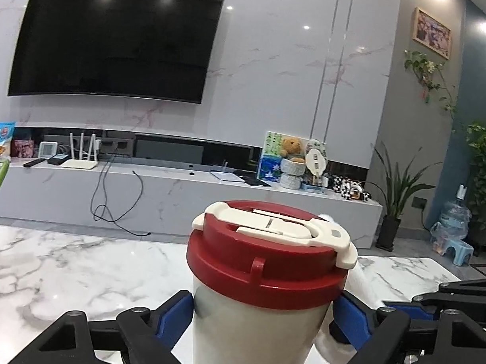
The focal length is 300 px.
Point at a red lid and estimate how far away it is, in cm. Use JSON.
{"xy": [249, 270], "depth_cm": 10.6}
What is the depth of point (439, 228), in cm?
210.9
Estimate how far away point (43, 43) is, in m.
1.040
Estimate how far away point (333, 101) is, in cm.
170.1
